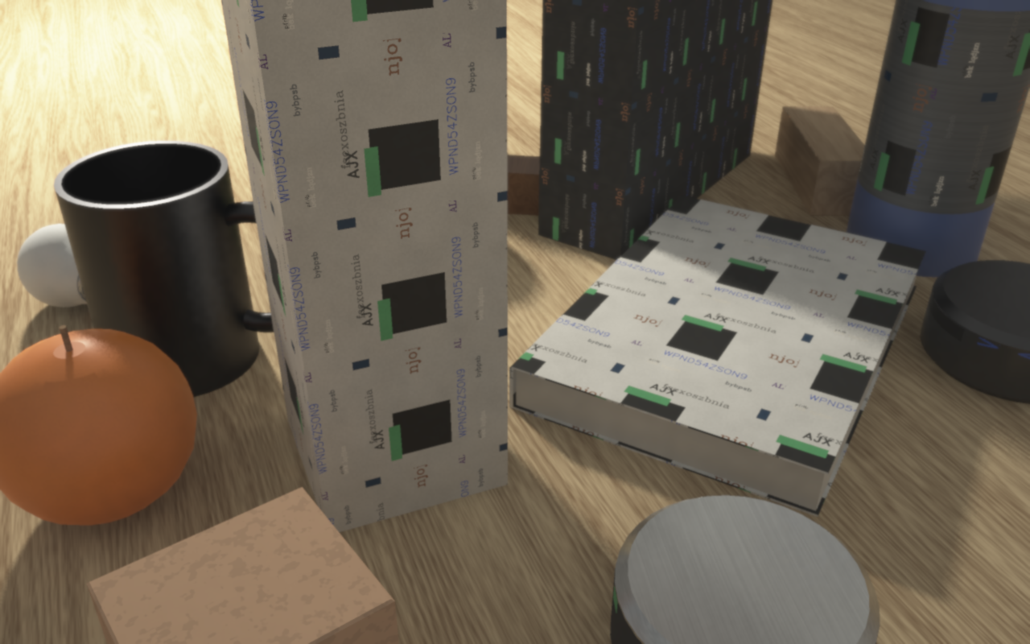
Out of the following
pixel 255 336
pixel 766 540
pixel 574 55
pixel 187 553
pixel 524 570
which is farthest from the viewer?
pixel 574 55

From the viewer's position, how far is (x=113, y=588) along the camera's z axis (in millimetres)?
269

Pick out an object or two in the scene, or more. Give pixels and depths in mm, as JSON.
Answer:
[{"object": "mug", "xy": [166, 254], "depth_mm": 408}]

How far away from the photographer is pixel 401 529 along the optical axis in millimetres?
376

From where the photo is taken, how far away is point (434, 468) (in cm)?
37.6

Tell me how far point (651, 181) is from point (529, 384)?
0.611 ft

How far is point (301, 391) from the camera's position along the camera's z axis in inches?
13.88

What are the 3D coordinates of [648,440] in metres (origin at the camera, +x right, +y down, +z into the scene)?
(0.058, 0.051, 0.411)

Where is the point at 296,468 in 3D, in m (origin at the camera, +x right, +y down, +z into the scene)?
(-0.093, 0.063, 0.406)

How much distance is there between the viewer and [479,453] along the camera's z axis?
382 millimetres

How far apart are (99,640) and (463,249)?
0.609 feet

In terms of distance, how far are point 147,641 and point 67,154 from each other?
53.7cm

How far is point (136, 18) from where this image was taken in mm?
1002

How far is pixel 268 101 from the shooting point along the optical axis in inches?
10.92

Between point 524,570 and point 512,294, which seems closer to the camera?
point 524,570

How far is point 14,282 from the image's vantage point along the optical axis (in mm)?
538

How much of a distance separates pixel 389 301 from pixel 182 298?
0.14 metres

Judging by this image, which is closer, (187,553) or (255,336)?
(187,553)
